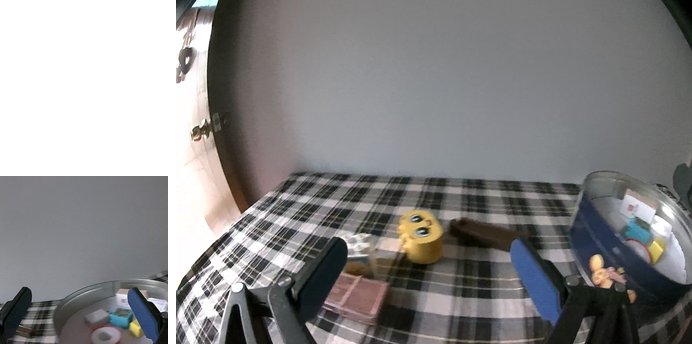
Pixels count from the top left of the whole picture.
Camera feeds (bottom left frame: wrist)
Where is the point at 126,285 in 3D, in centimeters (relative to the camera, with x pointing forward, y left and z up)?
(32.8, -11.8, -7.2)

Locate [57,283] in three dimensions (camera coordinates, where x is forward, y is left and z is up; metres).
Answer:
(0.403, 0.086, -0.079)

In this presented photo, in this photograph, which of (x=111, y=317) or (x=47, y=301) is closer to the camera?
(x=111, y=317)

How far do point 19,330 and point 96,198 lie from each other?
43.8 cm

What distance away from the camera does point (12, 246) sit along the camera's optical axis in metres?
0.364

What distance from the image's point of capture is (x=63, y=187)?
13.66 inches

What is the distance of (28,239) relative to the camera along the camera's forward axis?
36.8 cm

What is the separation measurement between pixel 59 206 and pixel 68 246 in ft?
0.436

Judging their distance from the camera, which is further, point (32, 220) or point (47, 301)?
point (47, 301)

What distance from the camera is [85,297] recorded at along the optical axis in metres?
0.318

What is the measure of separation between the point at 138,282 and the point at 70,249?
0.740 ft

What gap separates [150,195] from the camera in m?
0.391

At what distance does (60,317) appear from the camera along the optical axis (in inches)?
9.45

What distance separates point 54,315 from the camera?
207mm

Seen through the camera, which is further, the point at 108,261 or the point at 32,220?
the point at 108,261

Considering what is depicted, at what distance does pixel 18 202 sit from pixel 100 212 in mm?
275

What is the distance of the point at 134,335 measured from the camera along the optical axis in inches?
7.43

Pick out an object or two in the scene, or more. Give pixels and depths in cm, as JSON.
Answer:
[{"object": "red-and-white tape roll", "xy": [106, 338], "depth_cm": 18.1}, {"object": "grey block", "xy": [97, 317], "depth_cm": 24.4}, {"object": "plain grey wall", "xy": [70, 205], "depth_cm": 36.3}, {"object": "round tin", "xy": [78, 302], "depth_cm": 30.3}]
